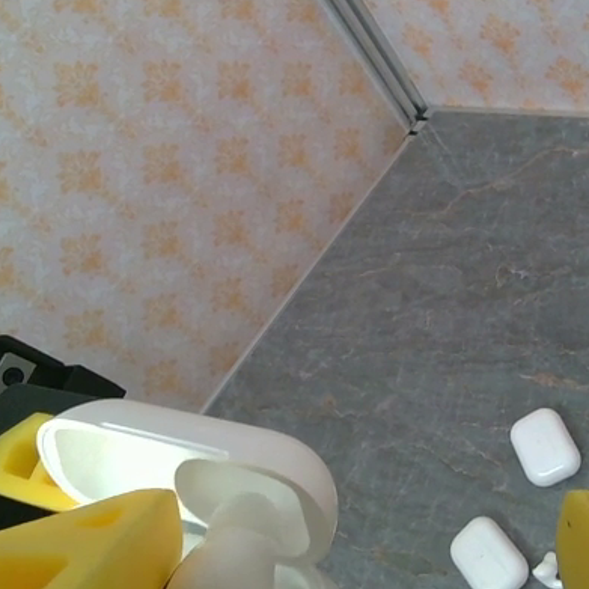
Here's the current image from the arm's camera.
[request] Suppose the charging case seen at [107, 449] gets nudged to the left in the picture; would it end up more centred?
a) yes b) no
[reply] b
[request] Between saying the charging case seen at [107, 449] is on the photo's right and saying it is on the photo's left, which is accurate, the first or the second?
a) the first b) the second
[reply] b
